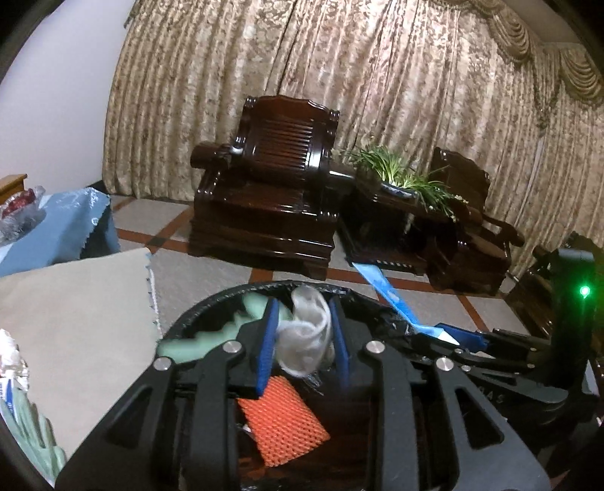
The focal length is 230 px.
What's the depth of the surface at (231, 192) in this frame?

I'd estimate 122.8 centimeters.

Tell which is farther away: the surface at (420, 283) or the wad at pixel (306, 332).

That would be the surface at (420, 283).

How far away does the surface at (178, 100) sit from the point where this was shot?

The camera is 148.2 centimeters from the surface at (178, 100).

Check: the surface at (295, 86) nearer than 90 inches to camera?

Yes

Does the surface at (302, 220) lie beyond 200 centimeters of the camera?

No

